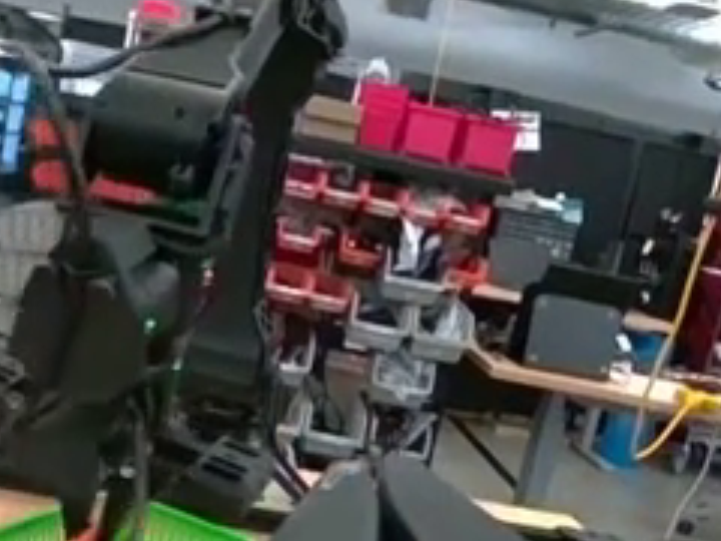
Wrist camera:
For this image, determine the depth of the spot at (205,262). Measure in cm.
Roughly 50.8 cm.
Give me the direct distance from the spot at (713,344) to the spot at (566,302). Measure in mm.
Around 1707 mm.
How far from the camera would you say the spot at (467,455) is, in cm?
Roughly 359.6 cm.
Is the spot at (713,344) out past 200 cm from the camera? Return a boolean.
True
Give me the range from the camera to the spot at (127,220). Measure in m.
Around 0.460 m.
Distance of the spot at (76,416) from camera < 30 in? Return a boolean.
True
